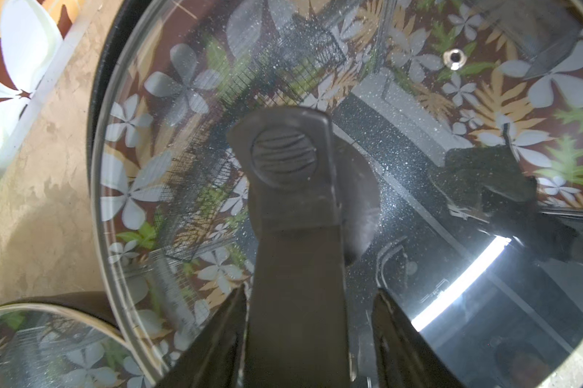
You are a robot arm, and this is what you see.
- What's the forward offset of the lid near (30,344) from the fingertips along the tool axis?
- Approximately 8.9 centimetres
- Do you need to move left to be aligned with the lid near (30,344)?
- Yes
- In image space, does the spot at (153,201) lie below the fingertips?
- No
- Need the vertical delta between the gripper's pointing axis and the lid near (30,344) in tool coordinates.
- Down by 18.8 centimetres
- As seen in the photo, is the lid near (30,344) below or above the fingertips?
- Below
